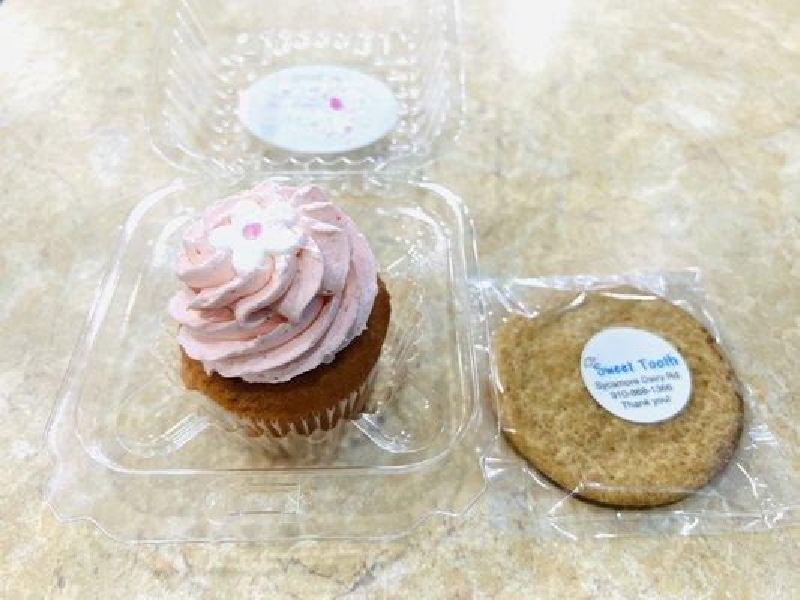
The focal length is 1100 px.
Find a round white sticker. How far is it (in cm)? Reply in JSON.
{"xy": [318, 110], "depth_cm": 45.4}
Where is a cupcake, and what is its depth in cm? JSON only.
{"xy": [279, 311], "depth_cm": 32.6}
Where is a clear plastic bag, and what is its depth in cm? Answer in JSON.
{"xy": [704, 507], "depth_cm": 34.5}
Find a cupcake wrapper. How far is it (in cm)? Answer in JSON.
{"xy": [302, 426], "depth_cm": 34.9}
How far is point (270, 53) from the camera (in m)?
0.488
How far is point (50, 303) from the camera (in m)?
0.396
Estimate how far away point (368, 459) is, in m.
0.355
